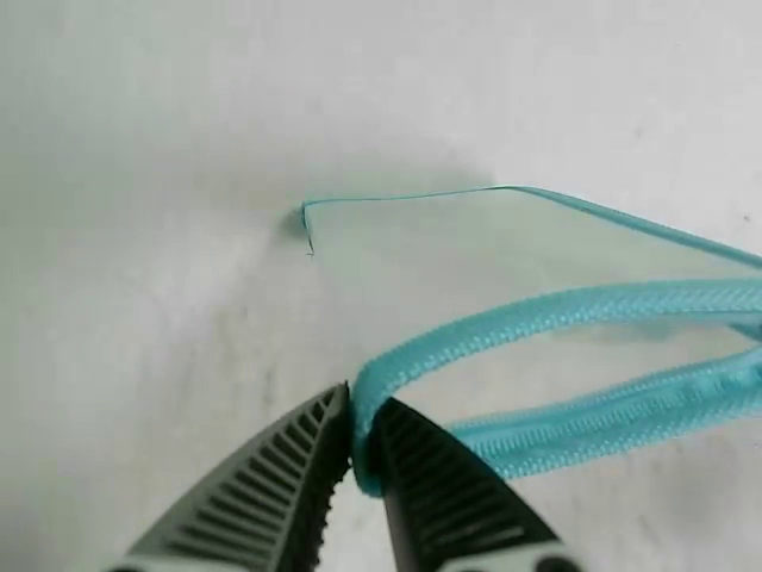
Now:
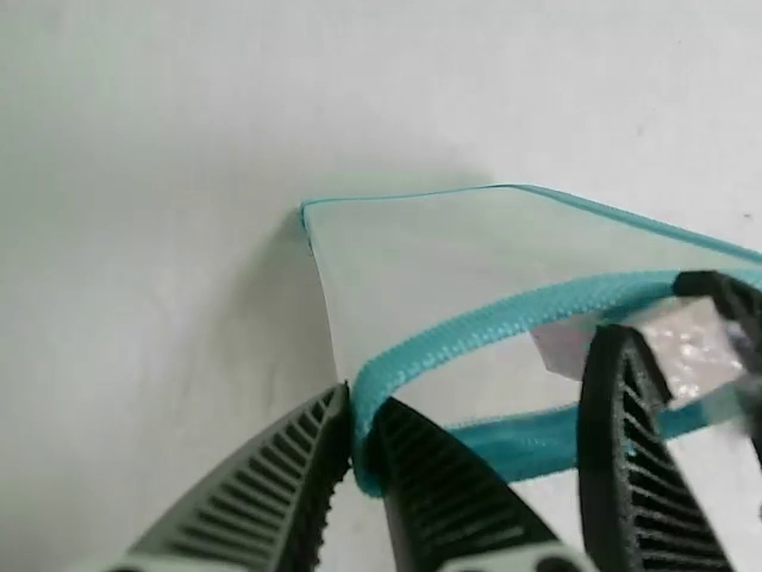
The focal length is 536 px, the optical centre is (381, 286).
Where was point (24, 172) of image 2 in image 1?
[24, 170]
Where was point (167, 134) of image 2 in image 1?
[167, 133]
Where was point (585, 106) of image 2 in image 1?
[584, 108]
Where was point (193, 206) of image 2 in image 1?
[193, 205]
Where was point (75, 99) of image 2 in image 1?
[76, 98]
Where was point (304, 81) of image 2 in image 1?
[304, 81]
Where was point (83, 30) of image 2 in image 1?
[85, 30]
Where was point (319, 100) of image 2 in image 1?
[320, 100]
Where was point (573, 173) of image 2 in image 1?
[572, 174]
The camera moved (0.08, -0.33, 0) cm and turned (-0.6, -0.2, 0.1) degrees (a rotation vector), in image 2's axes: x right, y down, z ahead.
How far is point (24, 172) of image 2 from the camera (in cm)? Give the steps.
In image 1: (24, 170)
Lens distortion: small
Corrected for the turn = (24, 170) rotated by (0.6, 0.2, -0.1) degrees = (26, 165)
Parallax in y = 165 - 172 = -7 px, too small to triangulate
Estimated depth ≈ 29.9 cm
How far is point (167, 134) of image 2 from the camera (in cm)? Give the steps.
In image 1: (167, 133)
Lens distortion: small
Corrected for the turn = (167, 133) rotated by (0.6, 0.2, -0.1) degrees = (168, 128)
Parallax in y = 128 - 134 = -6 px, too small to triangulate
Estimated depth ≈ 31.1 cm
